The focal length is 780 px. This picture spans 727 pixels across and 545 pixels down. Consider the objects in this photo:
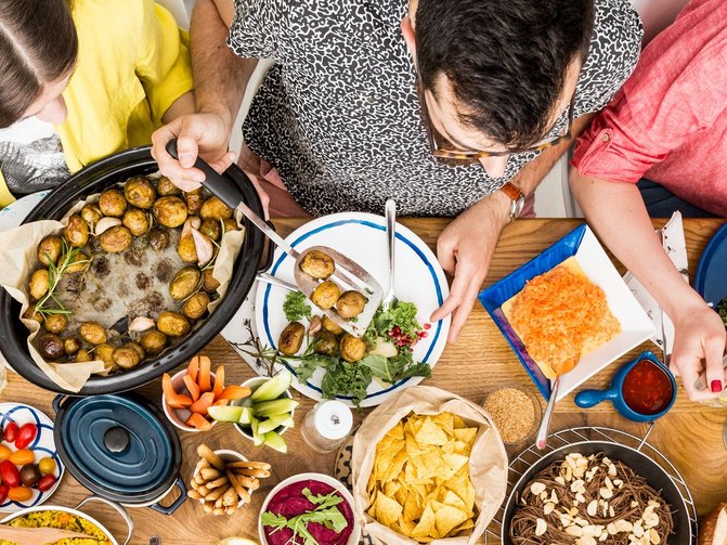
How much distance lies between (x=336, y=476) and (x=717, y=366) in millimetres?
752

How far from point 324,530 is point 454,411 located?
331mm

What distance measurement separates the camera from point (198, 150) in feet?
4.83

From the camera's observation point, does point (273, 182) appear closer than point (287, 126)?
No

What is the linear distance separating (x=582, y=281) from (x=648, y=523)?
481 millimetres

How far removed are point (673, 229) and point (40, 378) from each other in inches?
51.1

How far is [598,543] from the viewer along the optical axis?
163cm

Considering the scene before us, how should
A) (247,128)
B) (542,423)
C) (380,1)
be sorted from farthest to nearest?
(247,128) → (542,423) → (380,1)

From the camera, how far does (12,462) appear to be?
1.44m

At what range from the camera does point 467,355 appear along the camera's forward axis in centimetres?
167

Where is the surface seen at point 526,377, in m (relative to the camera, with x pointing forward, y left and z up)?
(1.70, -0.32, -0.22)

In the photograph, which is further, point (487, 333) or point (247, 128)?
point (247, 128)

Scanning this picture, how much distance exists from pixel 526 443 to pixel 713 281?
0.50 meters

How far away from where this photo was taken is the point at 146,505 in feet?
4.77

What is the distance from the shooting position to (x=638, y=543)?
5.37 ft

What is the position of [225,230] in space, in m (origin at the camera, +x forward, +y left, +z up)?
(1.47, 0.26, 0.08)

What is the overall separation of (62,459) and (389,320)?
2.24 feet

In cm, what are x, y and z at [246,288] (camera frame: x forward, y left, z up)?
(142, 22, -3)

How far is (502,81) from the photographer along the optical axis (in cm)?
109

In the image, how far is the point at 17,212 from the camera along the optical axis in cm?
149

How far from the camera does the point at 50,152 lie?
5.05ft

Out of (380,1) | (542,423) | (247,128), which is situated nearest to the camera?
(380,1)

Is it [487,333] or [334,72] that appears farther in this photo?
[487,333]
